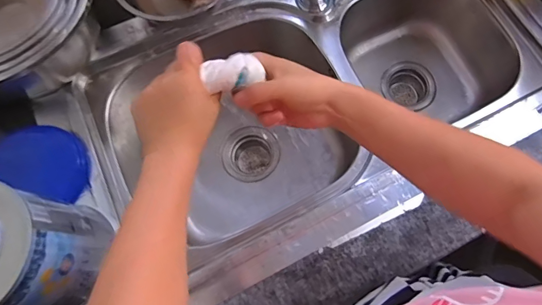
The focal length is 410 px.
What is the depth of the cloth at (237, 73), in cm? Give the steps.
Endpoints: (201, 80), (263, 65)
True span ≈ 6.7 cm
Span in the image = √((263 - 201)² + (80 - 65)²) = 64 px
Depth = focal length × true span / span in the image = 410 × 6.7 / 64 = 42.9 cm
